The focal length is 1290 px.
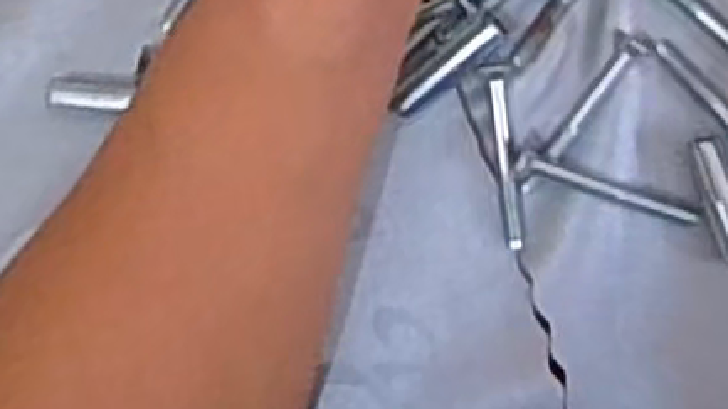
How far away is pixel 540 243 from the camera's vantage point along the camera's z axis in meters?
0.385

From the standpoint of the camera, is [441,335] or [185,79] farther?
[441,335]

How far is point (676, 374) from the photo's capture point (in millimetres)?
385

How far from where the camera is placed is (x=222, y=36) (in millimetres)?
311

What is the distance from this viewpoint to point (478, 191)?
15.23 inches

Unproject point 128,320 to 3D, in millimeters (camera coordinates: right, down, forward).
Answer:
(-60, 30, 335)

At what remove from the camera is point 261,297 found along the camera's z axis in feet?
1.113

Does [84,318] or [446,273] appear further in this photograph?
[446,273]

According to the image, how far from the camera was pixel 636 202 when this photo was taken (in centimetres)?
37.8

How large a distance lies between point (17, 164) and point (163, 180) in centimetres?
10.7

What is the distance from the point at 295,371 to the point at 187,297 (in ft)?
0.178

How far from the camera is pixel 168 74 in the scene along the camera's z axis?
323 millimetres

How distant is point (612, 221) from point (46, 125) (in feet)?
0.589

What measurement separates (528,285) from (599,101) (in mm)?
59

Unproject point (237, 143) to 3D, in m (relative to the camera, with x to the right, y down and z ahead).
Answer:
(-0.030, -0.015, 0.316)

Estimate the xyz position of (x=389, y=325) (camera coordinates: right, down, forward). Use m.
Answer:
(0.008, 0.037, 0.400)

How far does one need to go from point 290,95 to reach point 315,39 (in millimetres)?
15

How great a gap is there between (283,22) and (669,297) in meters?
0.153

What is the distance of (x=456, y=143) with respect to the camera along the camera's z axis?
1.268 feet

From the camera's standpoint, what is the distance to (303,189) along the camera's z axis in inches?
12.95

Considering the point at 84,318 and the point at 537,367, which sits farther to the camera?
the point at 537,367
